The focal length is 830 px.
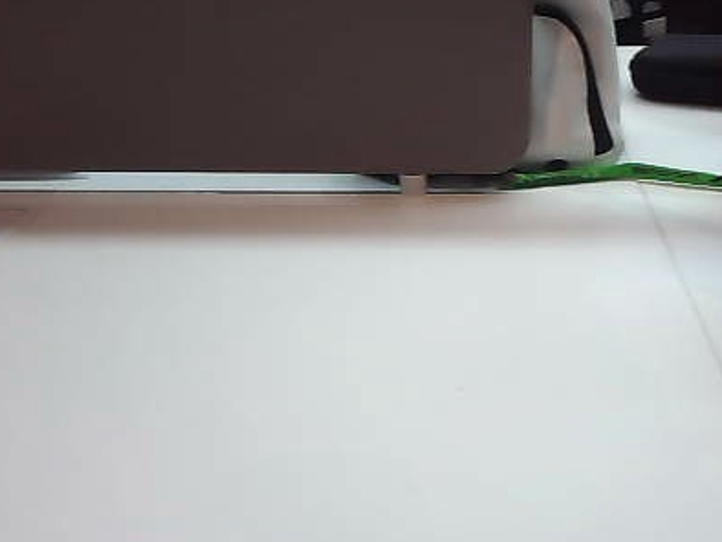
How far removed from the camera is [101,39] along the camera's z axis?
69.4cm

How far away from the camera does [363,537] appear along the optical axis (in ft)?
1.13

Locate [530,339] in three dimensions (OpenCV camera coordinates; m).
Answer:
(0.099, 0.040, 0.481)

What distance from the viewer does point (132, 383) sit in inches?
18.58

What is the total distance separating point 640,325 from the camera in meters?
0.49

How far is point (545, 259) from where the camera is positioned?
1.914 ft

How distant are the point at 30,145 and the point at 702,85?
72.2cm

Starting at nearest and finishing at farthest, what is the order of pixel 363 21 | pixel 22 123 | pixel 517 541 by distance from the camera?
pixel 517 541
pixel 363 21
pixel 22 123

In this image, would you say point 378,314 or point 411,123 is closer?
point 378,314

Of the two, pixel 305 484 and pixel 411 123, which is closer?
pixel 305 484

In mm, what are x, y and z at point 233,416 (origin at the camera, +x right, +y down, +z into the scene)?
(-64, 74, 434)

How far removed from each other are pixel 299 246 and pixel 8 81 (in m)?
0.29

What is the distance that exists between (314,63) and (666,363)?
1.235 feet

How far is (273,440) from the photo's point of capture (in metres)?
0.41

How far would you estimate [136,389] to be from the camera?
1.528ft

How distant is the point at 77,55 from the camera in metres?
0.70

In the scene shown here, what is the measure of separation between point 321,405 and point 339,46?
0.34m

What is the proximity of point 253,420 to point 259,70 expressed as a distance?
34.9 cm

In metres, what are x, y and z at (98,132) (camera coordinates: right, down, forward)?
(-0.218, -0.116, 0.734)

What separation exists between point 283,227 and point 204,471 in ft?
1.00

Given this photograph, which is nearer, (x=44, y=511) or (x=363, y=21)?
(x=44, y=511)

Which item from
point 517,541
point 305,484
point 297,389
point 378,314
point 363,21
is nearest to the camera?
point 517,541

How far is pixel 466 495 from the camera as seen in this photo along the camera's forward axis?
0.36 metres
